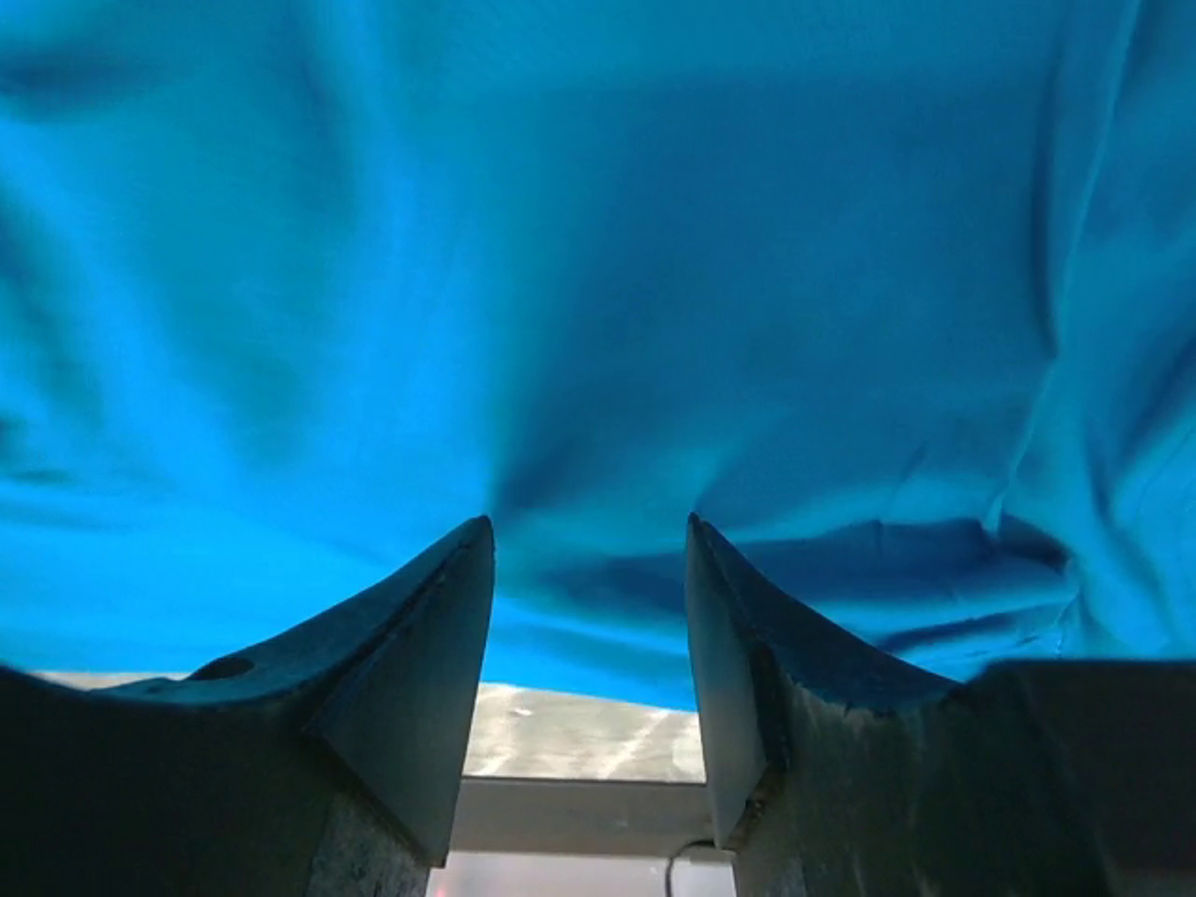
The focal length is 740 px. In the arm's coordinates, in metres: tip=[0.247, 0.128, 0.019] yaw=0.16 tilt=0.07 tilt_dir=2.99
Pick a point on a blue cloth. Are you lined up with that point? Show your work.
Blue cloth: at (825, 275)
Spot straight below the gripper: (589, 516)
Gap right in the picture ≈ 0.037 m
Gap up in the picture ≈ 0.058 m
Picture right, in the arm's axes = (cos(yaw), sin(yaw)) = (cos(0.16), sin(0.16)) = (0.987, 0.159)
Picture up, in the arm's axes = (-sin(yaw), cos(yaw)) = (-0.159, 0.987)
Move = gap right * picture right + gap up * picture up = 0.037 * (0.987, 0.159) + 0.058 * (-0.159, 0.987) = (0.027, 0.063) m
Goal = tip + move = (0.247, 0.128) + (0.027, 0.063) = (0.274, 0.191) m
Distance to move = sqrt(0.027^2 + 0.063^2) = 0.069 m
Lined up (within 0.02 m)? 0.069 >= 0.02, so no
